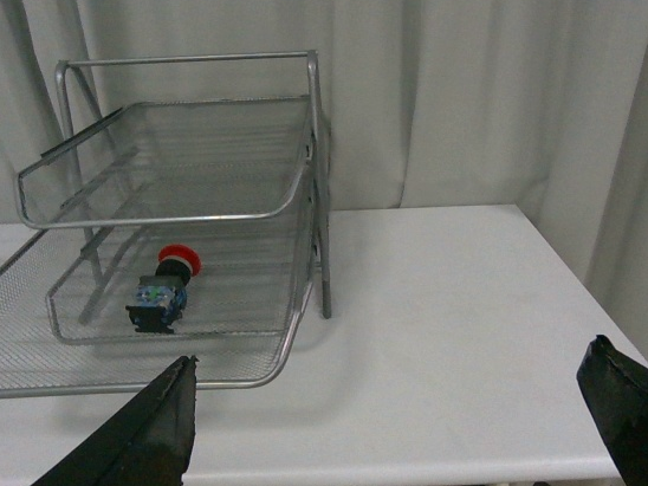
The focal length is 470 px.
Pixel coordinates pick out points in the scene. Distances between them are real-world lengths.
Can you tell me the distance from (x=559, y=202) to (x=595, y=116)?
0.430 ft

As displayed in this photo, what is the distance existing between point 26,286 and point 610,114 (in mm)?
693

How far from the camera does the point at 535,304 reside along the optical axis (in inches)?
20.93

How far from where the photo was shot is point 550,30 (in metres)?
0.613

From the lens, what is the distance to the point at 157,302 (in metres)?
0.368

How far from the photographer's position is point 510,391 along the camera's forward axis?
42.2 cm

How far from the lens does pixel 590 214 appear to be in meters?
0.665

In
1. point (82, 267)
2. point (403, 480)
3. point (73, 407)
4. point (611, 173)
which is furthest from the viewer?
point (611, 173)

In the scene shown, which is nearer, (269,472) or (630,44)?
(269,472)

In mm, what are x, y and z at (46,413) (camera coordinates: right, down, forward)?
(-247, 152, 416)

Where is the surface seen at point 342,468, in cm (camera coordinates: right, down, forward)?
(1.4, 17.6, 36.2)

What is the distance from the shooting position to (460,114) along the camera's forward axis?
2.197 ft

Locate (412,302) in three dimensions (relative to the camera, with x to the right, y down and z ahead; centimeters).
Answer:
(10.2, 6.9, 54.2)

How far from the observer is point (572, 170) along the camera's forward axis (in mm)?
661

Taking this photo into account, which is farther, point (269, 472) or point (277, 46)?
point (277, 46)

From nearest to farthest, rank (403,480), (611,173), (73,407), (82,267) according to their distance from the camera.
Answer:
(403,480) < (73,407) < (82,267) < (611,173)

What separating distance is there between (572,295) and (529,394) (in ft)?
0.597

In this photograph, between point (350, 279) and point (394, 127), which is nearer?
point (350, 279)

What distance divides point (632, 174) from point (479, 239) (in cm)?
25.8

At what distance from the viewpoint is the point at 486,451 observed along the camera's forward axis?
370 millimetres

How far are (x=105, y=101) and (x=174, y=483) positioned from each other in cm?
66.2

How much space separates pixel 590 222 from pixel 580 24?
268 millimetres

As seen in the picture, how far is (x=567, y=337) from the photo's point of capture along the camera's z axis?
483 millimetres
